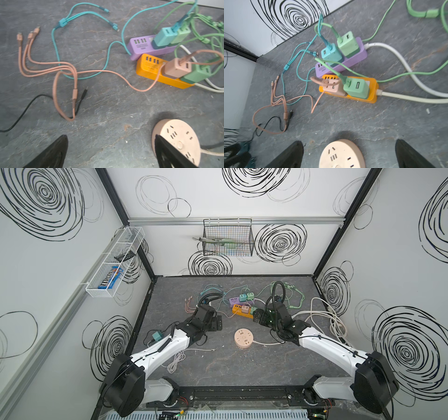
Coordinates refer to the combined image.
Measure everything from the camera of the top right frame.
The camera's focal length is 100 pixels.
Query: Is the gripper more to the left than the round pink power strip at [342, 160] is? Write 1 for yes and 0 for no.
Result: 0
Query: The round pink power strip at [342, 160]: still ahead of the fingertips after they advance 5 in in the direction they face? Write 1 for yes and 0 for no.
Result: 0
